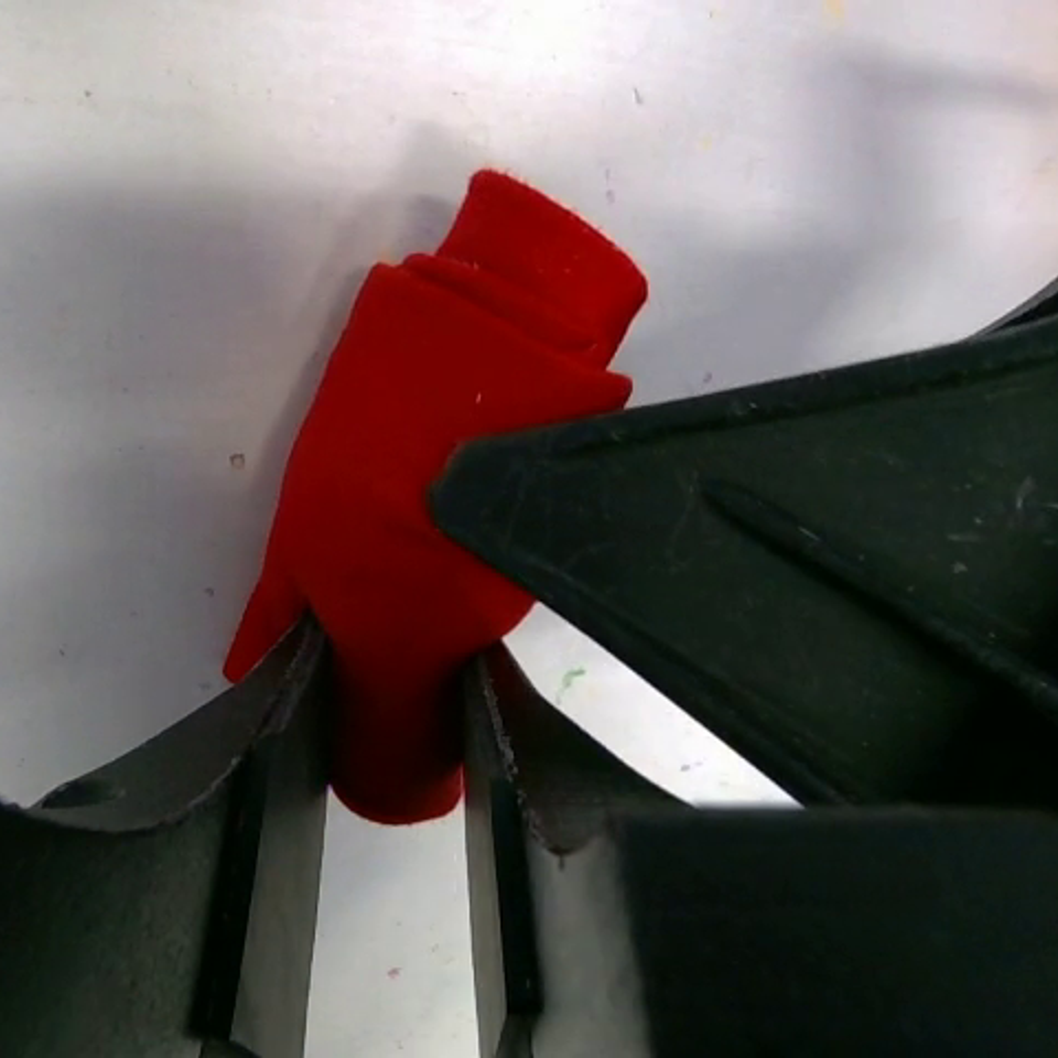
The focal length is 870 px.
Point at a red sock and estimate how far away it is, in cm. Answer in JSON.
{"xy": [490, 336], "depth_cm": 11.8}
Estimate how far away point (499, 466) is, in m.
0.109
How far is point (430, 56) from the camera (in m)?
0.148
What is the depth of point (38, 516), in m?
0.128
